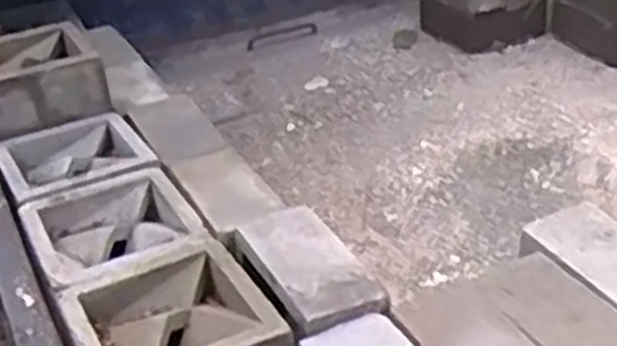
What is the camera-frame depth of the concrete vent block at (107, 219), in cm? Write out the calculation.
Edge pixels: (30, 254), (190, 204)
True span across the view ≈ 20.8 cm
Apparent span = √((190 - 30)² + (254 - 204)²) = 168 px
Focal length ≈ 900 px
Depth = focal length × true span / apparent span = 900 × 20.8 / 168 = 111.4 cm
